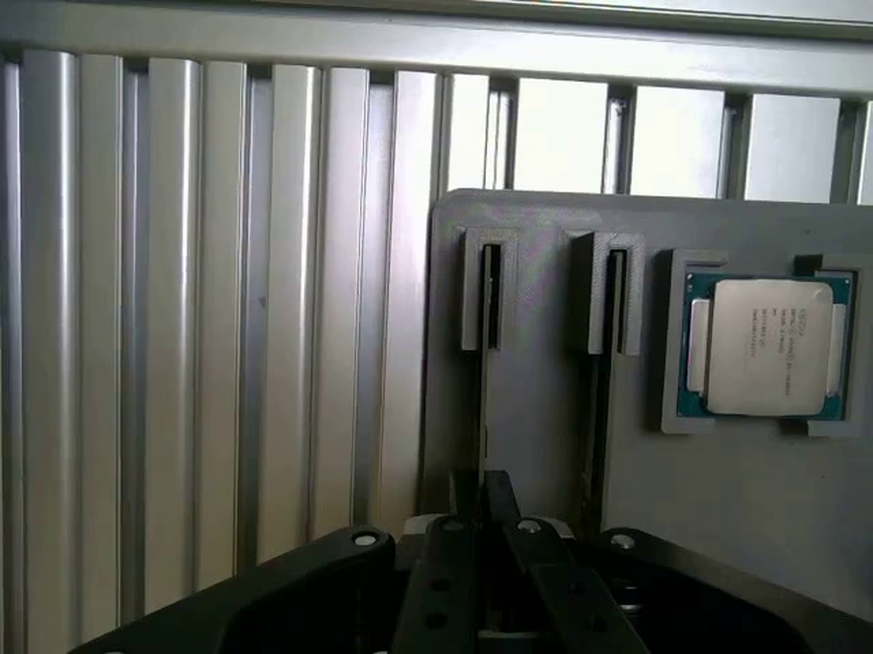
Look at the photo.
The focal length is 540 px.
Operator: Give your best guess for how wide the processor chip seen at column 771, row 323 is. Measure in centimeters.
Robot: Edge to edge, the processor chip seen at column 771, row 323 spans 3.8 cm.
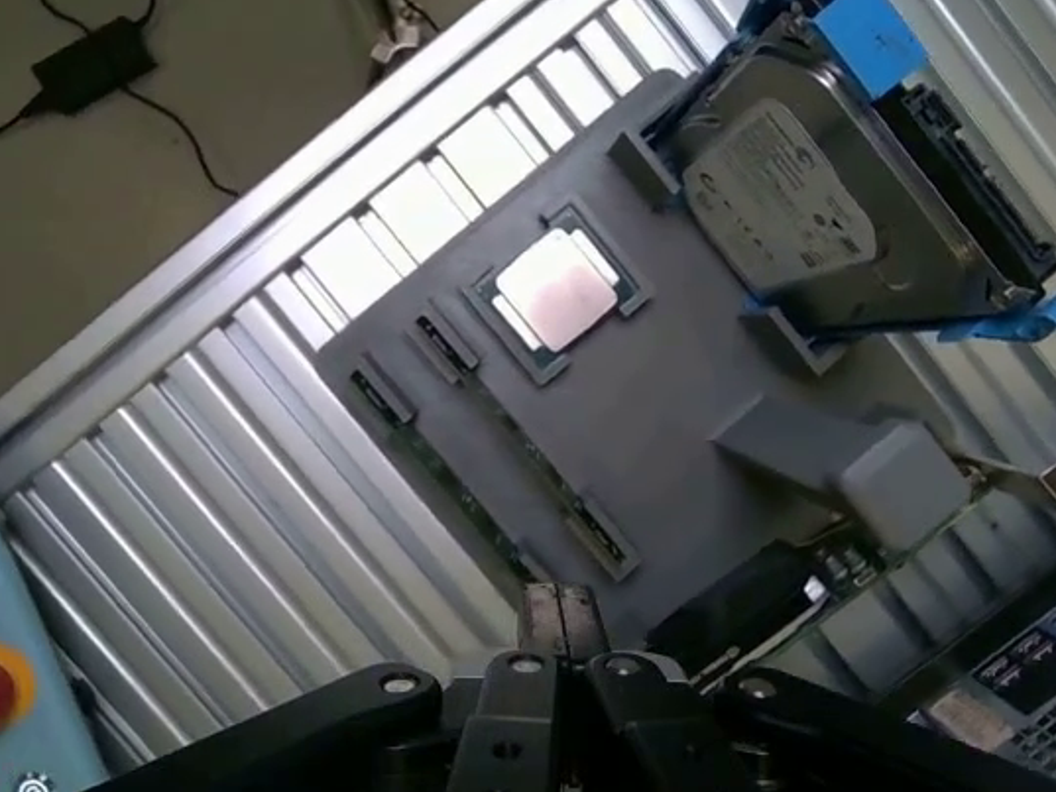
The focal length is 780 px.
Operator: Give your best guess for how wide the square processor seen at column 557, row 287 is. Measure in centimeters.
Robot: Edge to edge, the square processor seen at column 557, row 287 spans 4.9 cm.
